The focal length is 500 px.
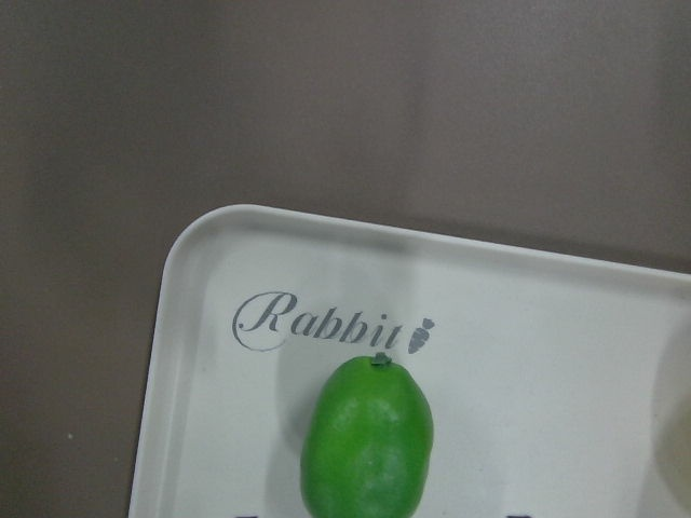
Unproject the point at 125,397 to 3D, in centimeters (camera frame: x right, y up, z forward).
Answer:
(-9.8, -6.0, 22.3)

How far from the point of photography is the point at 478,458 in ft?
0.731

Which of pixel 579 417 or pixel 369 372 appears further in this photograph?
pixel 579 417

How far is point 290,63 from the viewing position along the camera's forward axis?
0.714 ft

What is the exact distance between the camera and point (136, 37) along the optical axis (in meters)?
0.216

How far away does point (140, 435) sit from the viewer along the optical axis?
0.212 metres

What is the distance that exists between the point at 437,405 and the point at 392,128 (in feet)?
0.404

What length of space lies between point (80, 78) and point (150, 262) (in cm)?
8.5

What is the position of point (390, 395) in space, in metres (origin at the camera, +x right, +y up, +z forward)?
(0.016, -0.049, 0.184)

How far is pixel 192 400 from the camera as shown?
22.0cm

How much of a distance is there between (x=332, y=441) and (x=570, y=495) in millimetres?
122

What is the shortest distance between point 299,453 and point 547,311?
4.97 inches

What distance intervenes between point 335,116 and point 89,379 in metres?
0.159

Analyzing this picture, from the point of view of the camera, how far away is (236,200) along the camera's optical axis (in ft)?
0.722

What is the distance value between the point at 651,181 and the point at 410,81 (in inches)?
4.55

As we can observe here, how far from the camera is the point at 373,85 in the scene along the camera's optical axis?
21.9cm

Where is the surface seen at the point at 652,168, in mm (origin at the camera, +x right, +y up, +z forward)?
(136, 41, 222)

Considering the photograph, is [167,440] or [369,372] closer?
[369,372]

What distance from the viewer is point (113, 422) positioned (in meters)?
0.223

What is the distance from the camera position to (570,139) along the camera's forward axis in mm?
221
